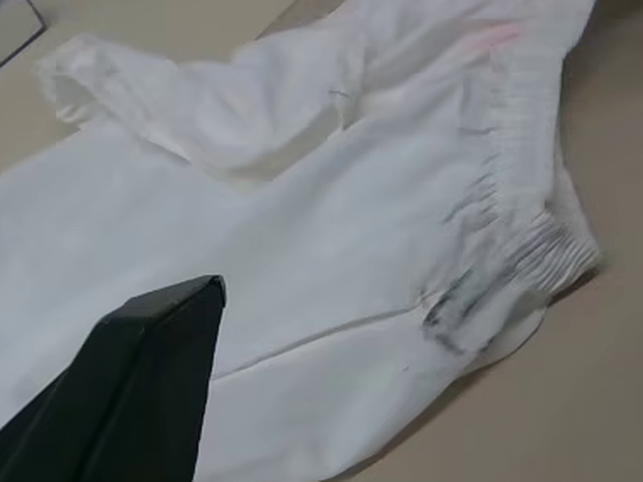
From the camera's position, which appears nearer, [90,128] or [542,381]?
[542,381]

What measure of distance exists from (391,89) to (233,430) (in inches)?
7.90

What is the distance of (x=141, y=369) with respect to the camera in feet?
0.238

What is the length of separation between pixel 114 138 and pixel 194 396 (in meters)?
0.324

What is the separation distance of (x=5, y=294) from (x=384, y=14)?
0.817 ft

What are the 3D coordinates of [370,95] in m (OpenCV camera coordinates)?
(0.026, -0.077, 0.357)

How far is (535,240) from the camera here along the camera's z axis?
273mm

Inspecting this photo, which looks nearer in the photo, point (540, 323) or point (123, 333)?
point (123, 333)

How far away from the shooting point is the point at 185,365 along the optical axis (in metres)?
0.086

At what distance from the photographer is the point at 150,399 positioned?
74 mm

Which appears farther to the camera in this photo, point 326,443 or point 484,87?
point 484,87

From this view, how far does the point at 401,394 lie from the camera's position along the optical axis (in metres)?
0.240

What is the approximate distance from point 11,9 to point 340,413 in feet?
1.589

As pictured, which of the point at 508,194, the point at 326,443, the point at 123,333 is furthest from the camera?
the point at 508,194

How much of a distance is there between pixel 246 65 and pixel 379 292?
0.189 metres

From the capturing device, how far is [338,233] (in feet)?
0.979

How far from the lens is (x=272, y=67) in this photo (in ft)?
1.289

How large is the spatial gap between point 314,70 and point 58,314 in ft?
0.607

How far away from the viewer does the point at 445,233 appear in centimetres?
28.6

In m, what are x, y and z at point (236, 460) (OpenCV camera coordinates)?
(-0.030, 0.077, 0.236)

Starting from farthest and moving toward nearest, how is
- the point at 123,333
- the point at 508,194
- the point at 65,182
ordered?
1. the point at 65,182
2. the point at 508,194
3. the point at 123,333

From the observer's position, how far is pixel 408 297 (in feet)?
0.878

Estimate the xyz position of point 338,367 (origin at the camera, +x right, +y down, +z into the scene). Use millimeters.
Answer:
(6, 47, 250)
